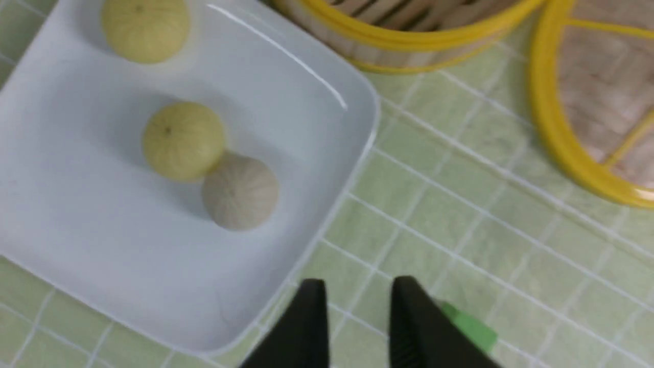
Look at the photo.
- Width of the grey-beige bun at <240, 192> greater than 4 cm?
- yes
